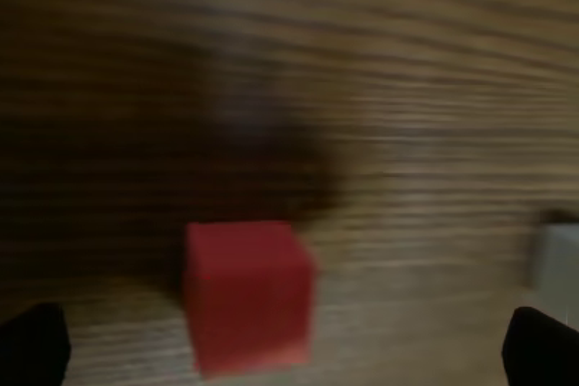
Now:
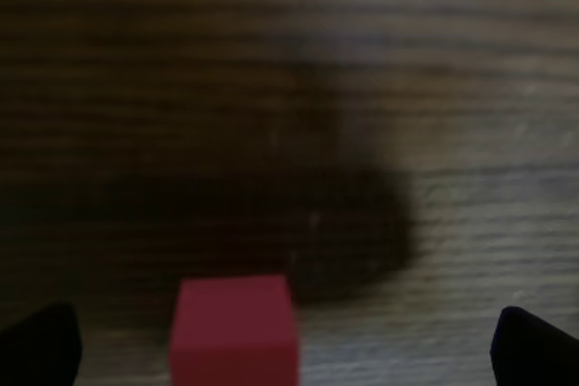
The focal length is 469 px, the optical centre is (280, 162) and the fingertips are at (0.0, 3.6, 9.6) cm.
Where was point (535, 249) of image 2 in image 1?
[452, 202]
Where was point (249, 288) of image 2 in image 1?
[253, 230]
